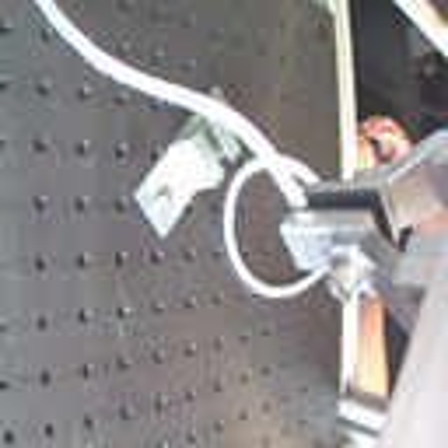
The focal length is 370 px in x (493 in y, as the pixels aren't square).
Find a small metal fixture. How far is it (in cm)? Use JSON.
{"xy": [183, 166], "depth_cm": 23.7}
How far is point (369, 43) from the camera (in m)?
0.755
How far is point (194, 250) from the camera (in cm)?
25.0
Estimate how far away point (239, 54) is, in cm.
27.6
